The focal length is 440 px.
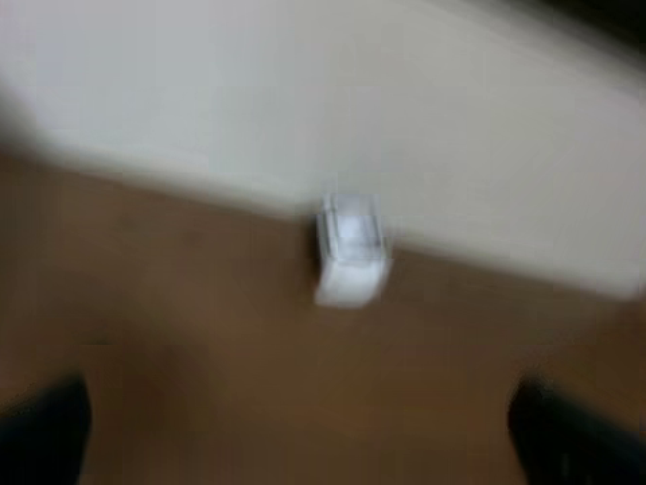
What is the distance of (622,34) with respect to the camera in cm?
56.9

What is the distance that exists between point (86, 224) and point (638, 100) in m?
0.765

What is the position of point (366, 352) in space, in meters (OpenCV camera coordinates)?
(0.052, 0.134, 0.538)

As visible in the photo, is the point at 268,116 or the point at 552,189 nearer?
the point at 268,116

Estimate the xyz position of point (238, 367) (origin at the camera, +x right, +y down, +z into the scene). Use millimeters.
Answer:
(-89, 131, 456)

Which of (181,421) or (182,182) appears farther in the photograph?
(182,182)

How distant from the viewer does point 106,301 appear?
17.50 inches

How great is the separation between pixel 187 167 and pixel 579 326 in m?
0.687

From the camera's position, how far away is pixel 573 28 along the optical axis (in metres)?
0.555

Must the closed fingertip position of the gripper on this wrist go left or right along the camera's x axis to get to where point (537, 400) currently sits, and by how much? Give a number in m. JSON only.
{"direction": "right", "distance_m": 0.048}

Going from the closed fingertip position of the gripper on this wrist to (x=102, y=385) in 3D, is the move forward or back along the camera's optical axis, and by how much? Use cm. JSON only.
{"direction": "forward", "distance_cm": 29.4}

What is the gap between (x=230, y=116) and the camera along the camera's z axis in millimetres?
586

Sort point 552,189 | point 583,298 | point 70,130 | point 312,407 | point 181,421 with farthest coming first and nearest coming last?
point 583,298 > point 552,189 > point 70,130 > point 312,407 > point 181,421

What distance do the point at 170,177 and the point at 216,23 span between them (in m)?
0.214

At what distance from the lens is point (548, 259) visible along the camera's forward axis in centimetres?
85.4

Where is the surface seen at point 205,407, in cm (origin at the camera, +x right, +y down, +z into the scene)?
(-11.4, 15.9, 41.4)

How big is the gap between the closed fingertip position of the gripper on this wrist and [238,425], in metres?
0.360

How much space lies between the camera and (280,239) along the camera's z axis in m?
0.606

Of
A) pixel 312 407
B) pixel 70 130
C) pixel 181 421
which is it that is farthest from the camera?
pixel 70 130

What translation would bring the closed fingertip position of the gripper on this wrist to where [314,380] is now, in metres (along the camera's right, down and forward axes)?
(-0.004, 0.119, 0.388)

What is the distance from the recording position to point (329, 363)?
0.506 metres

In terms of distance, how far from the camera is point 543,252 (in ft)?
2.787

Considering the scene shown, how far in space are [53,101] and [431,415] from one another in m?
0.609

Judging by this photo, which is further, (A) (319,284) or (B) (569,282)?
(B) (569,282)

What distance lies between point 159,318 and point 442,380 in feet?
1.152

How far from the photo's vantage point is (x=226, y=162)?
641 millimetres

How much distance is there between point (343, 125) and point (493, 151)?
0.793 feet
